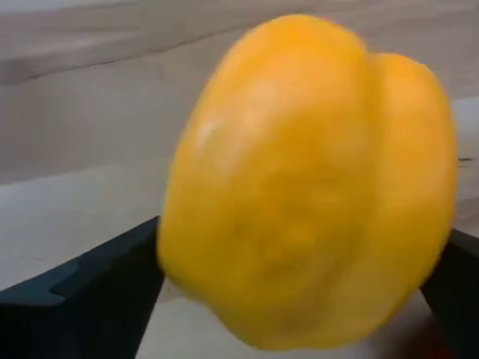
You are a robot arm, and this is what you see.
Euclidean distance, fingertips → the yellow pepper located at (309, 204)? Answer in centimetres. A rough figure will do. 4
